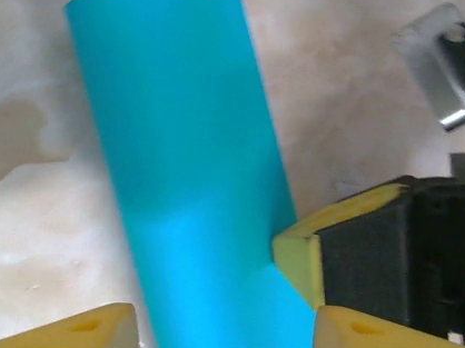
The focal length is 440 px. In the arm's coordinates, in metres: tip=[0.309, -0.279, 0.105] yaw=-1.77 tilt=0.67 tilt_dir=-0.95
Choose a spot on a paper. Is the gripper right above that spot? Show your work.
Paper: pixel (190, 175)
Where the gripper would land: (114, 256)
Error right in the picture ~ 0.027 m
Error up in the picture ~ 0.033 m
Picture right, in the arm's axes = (cos(yaw), sin(yaw)) = (cos(-1.77), sin(-1.77)) = (-0.198, -0.980)
Picture up, in the arm's axes = (-sin(yaw), cos(yaw)) = (0.980, -0.198)
Move = error right * picture right + error up * picture up = 0.027 * (-0.198, -0.980) + 0.033 * (0.980, -0.198) = (0.027, -0.033) m
Goal = tip + move = (0.309, -0.279) + (0.027, -0.033) = (0.336, -0.312) m
Distance to move = sqrt(0.027**2 + (-0.033)**2) = 0.043 m
Lined up (within 0.02 m)? 0.043 >= 0.02, so no
